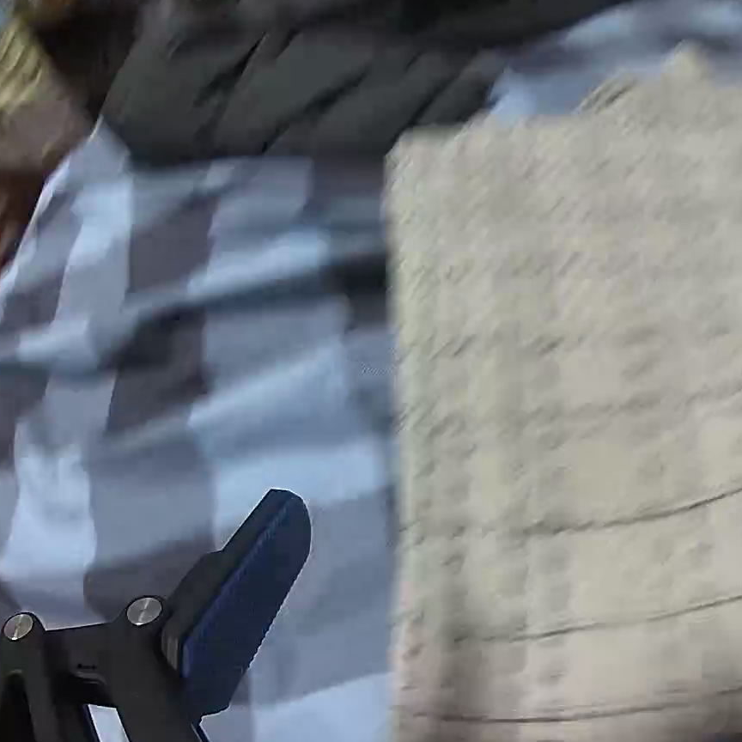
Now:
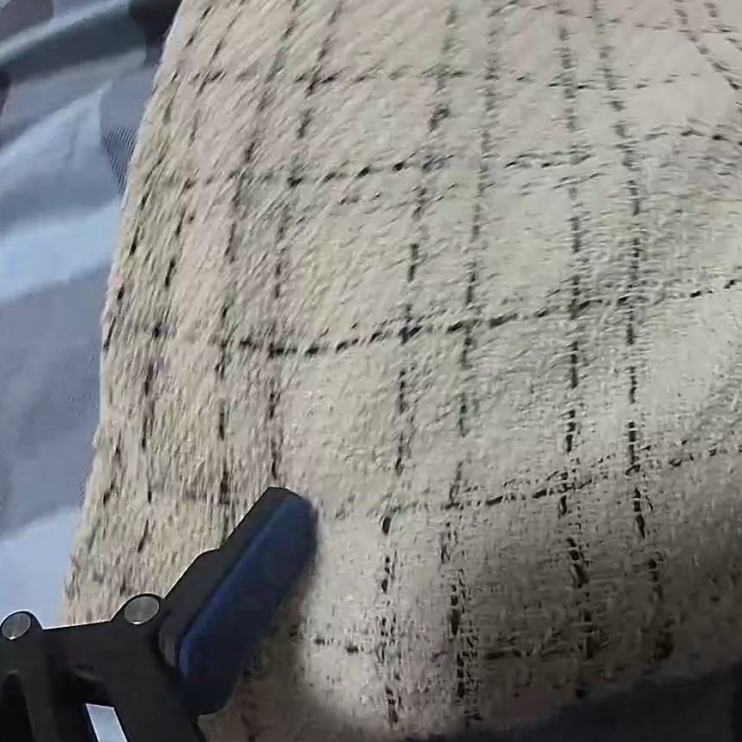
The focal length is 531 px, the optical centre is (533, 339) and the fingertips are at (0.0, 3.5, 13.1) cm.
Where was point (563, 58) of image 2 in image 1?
[709, 310]
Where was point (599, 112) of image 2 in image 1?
[740, 352]
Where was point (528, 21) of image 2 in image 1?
[679, 279]
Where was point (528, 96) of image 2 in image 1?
[695, 345]
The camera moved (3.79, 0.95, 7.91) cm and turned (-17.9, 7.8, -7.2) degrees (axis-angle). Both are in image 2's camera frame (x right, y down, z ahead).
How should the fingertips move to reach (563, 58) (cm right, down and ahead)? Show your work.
In image 1: (709, 310)
Lens distortion: too large to triangulate
Depth ≈ 14.2 cm
Right of the camera ≈ 0.9 cm
Down from the camera ≈ -8.3 cm
From the fingertips = (right, down, depth) - fingertips = (0.9, -8.3, 14.2) - (0.0, 3.5, 13.1) = (0.9, -11.8, 1.1) cm
If I closed now, would that point be between the fingertips? no
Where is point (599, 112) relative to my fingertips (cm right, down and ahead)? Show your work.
In image 1: (740, 352)
Lens distortion: too large to triangulate
Depth ≈ 13.7 cm
Right of the camera ≈ 1.8 cm
Down from the camera ≈ -6.3 cm
From the fingertips = (right, down, depth) - fingertips = (1.8, -6.3, 13.7) - (0.0, 3.5, 13.1) = (1.8, -9.8, 0.6) cm
If I closed now, would that point be between the fingertips? no
